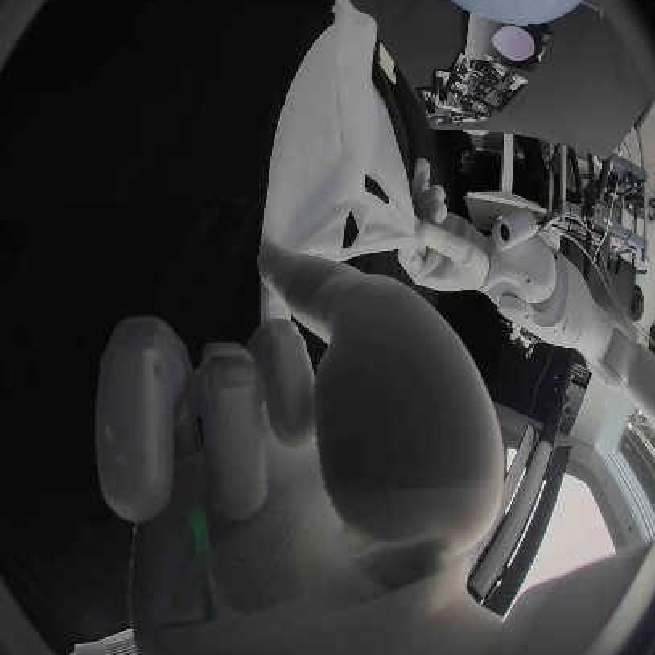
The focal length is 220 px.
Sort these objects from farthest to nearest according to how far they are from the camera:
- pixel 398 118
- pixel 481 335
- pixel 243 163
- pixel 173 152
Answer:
pixel 481 335
pixel 398 118
pixel 243 163
pixel 173 152

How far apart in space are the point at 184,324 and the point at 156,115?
14.08 inches

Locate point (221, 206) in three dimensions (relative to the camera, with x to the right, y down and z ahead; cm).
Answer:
(-23.1, -21.3, 41.0)

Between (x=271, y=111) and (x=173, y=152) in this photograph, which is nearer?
(x=173, y=152)

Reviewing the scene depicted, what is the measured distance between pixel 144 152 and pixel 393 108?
1110mm

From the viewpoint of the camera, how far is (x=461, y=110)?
40.7cm

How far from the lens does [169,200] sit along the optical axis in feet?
1.06

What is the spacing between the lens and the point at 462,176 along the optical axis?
2.12 m

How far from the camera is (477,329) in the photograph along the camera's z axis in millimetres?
2325

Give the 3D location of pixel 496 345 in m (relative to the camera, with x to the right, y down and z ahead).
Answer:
(2.068, 0.180, 2.194)

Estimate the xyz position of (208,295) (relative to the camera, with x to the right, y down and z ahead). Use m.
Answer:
(-0.267, -0.058, 0.439)

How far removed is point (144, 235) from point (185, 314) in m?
0.16

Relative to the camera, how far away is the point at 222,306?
0.47 meters

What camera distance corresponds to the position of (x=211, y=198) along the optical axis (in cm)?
38.9

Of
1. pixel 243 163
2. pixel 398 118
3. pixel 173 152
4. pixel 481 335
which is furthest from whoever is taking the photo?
pixel 481 335

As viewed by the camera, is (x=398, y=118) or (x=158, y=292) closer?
(x=158, y=292)

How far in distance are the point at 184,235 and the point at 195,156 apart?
13.5cm

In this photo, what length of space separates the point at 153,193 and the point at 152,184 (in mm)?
16

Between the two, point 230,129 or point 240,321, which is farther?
point 240,321

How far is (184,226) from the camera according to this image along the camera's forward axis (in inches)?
14.15

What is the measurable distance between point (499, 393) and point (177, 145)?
330.7 cm

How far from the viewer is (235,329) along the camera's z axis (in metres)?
0.52

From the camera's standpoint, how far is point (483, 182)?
197.8 cm
